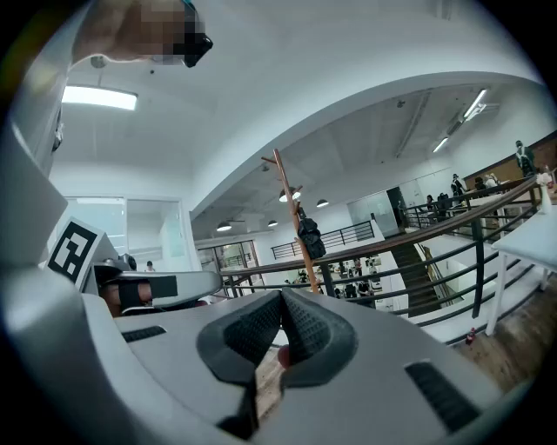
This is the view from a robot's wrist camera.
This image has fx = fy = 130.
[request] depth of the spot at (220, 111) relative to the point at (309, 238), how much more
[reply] 3.5 ft
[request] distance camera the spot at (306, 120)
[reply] 3.4 ft
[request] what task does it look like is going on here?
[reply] Unclear, maybe approaching the coat rack
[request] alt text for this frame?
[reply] Fisheye wrist view of a gripper facing a wooden coat rack by a curved railing in a white indoor space.
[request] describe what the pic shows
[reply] A fisheye view past a grey gripper with black fingertips shows a wooden coat rack with a dark item hanging on it, a curved railing, stairs, and several people in a bright white interior.
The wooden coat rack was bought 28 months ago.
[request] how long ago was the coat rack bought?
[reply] The coat rack was bought 28 months ago.
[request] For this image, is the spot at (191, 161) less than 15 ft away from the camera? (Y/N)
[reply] Y
